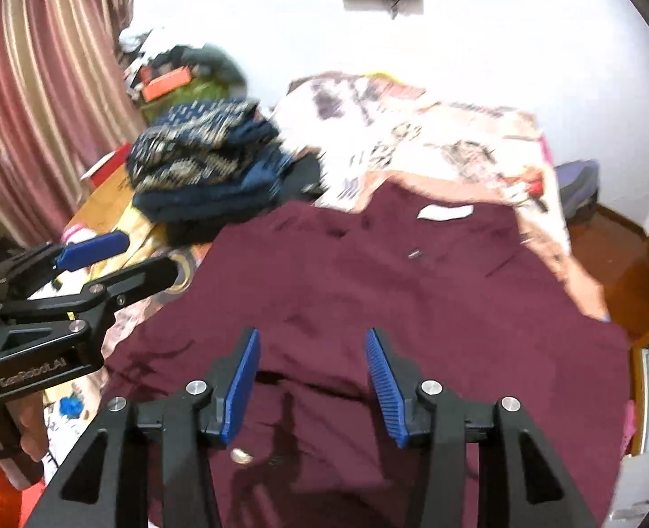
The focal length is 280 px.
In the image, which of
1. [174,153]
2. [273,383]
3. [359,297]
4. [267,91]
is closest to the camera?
[273,383]

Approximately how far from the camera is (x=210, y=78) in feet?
4.303

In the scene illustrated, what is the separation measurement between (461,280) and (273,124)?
35.8cm

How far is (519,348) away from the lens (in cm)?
17.9

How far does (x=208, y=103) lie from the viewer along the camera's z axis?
41.7 cm

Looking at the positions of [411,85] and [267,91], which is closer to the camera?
[411,85]

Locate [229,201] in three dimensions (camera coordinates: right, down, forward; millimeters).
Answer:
(-139, -93, 382)

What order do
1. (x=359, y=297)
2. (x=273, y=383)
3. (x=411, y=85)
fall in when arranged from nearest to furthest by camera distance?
(x=273, y=383), (x=359, y=297), (x=411, y=85)

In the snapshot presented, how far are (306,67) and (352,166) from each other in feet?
4.291

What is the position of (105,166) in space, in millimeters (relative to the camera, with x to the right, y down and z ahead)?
(-928, -423, 850)

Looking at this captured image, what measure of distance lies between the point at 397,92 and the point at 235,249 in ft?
2.187

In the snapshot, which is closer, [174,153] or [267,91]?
[174,153]

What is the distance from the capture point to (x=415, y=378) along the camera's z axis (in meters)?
0.080

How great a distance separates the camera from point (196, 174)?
344mm

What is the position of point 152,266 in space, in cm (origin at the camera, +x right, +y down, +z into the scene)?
(-8.2, 0.1, 11.5)

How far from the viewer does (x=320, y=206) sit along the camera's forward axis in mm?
342

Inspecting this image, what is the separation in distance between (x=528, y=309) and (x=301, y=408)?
222 millimetres

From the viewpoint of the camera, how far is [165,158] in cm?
32.9

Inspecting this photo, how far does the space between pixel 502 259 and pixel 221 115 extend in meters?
0.452

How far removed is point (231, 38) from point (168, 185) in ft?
5.255

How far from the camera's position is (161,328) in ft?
0.842

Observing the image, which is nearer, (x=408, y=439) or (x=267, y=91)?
(x=408, y=439)

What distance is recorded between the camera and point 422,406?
6.9cm
